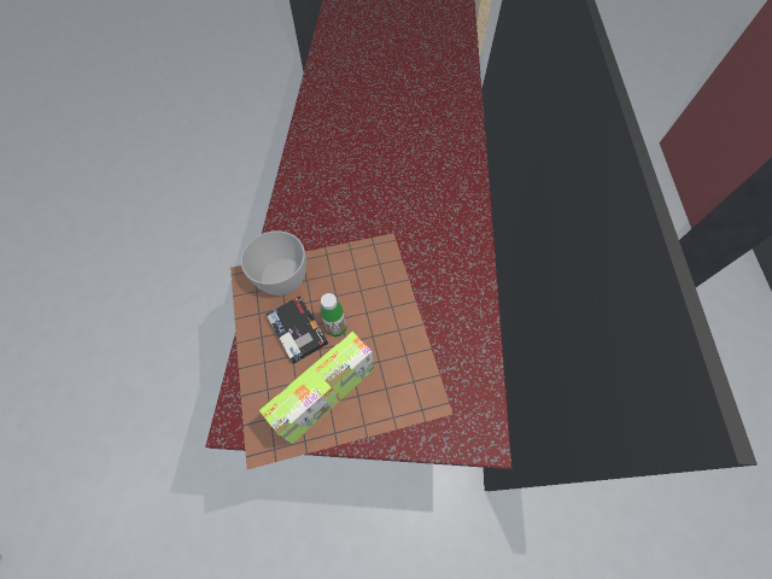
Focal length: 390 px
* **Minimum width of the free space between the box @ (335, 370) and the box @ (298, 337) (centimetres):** 6
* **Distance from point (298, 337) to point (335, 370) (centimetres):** 17
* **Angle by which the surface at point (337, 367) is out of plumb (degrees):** 90
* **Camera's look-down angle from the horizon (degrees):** 62
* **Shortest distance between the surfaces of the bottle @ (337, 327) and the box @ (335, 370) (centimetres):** 5
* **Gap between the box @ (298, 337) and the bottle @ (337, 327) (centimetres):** 1
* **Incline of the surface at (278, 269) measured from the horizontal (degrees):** 0
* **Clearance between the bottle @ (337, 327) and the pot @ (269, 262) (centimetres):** 10
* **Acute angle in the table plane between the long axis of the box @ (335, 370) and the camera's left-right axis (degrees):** 43
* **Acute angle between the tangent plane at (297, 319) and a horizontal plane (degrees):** 0
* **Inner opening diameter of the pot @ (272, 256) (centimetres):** 13
